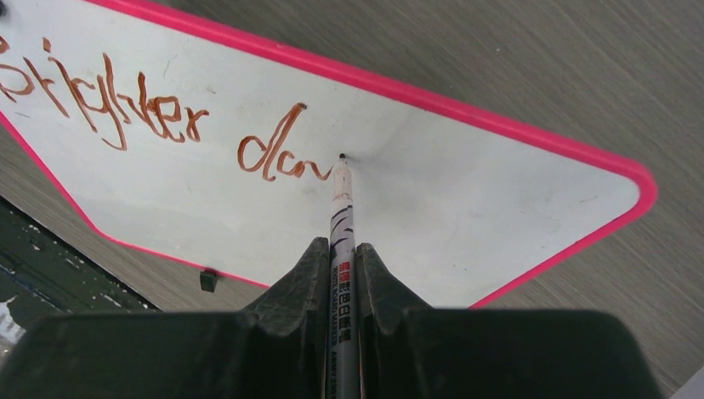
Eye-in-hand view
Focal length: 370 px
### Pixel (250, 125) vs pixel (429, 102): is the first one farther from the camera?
yes

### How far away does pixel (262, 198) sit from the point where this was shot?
Depth: 9.2 in.

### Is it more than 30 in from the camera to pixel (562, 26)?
no

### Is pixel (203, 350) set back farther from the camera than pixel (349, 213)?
no

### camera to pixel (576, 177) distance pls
Looks like 6.3 in.

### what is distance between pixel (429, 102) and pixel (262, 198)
About 5.1 in, straight-line.

